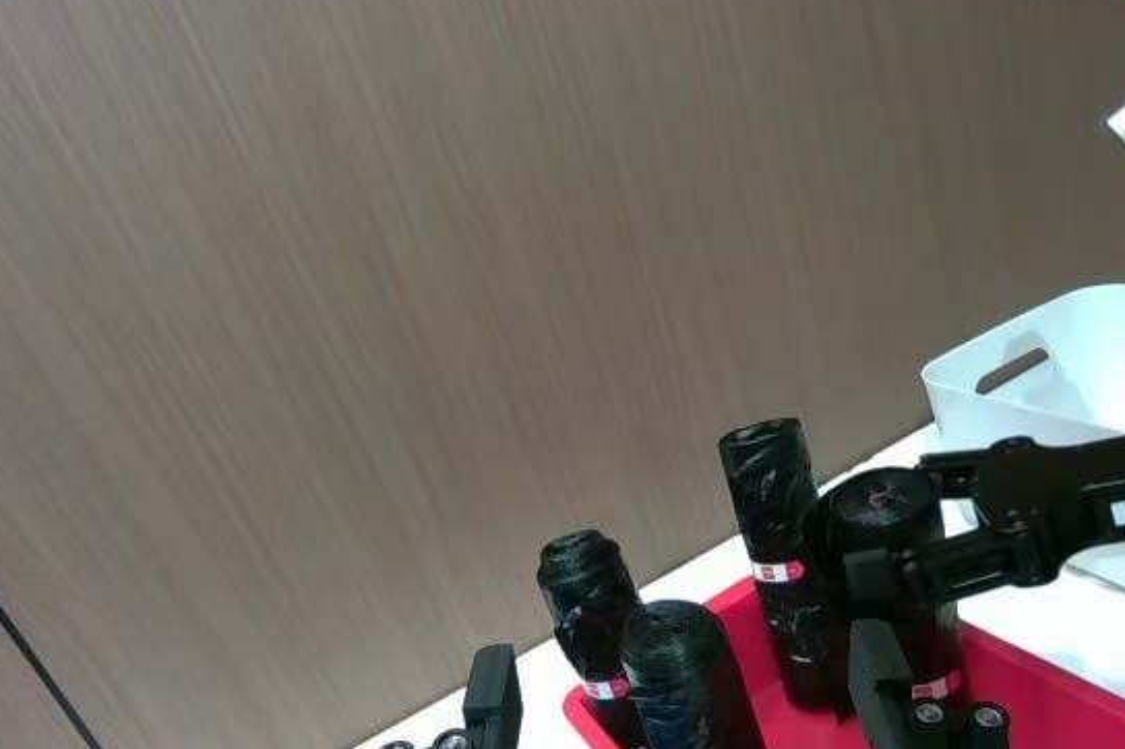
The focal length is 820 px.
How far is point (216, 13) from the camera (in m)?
0.449
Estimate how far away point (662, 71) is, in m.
0.566
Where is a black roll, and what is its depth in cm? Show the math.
Location: (681, 667)
Opposite edges: (647, 739), (749, 704)
Apparent size = √((749 - 647)² + (739 - 704)²) = 108 px
Real size ≈ 4.1 cm
Distance = focal length × real size / apparent size = 820 × 4.1 / 108 = 31.1 cm
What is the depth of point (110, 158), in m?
0.439
